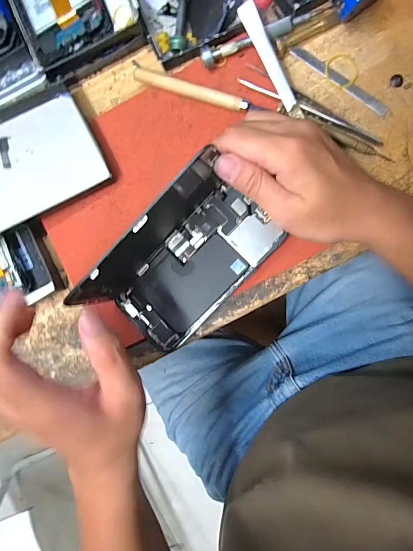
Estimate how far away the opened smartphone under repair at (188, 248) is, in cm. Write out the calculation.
Edges: (215, 148), (67, 306)
Physical size across the line of sight ≈ 17.5 cm
Apparent size = √((215 − 67)² + (306 − 148)²) = 216 px
Focal length ≈ 340 px
Depth = focal length × physical size ÷ apparent size = 340 × 17.5 ÷ 216 = 27.5 cm
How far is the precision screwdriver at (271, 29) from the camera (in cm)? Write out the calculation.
Edges: (202, 61), (327, 6)
Physical size across the line of sight ≈ 11.6 cm
Apparent size = √((327 − 202)² + (61 − 6)²) = 137 px
Depth = focal length × physical size ÷ apparent size = 340 × 11.6 ÷ 137 = 28.8 cm
